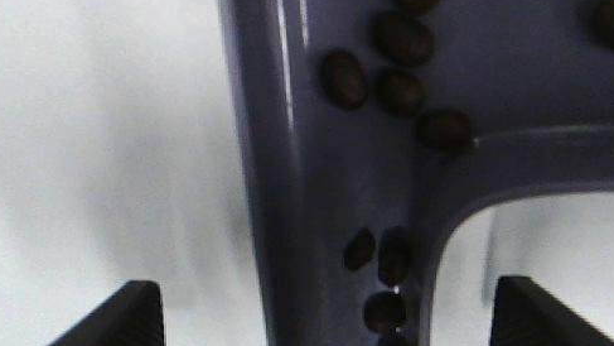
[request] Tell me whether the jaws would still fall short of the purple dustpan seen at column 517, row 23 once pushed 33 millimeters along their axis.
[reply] no
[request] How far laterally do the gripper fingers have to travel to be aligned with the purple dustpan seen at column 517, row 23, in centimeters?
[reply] right by 3.6 centimeters
